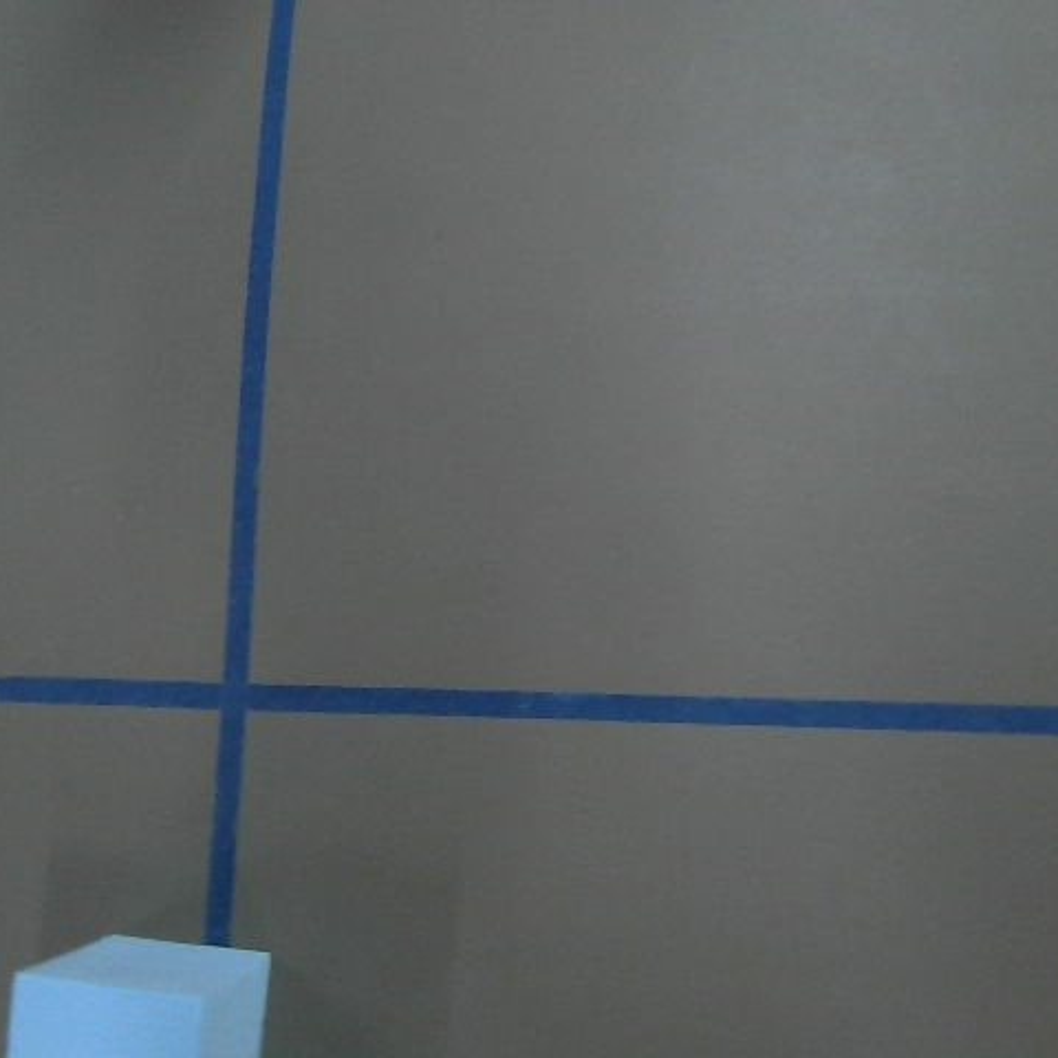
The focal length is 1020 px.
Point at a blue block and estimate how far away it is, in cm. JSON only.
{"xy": [124, 997], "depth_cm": 29.9}
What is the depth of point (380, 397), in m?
0.393
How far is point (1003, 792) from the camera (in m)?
0.347
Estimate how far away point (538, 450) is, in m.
0.383
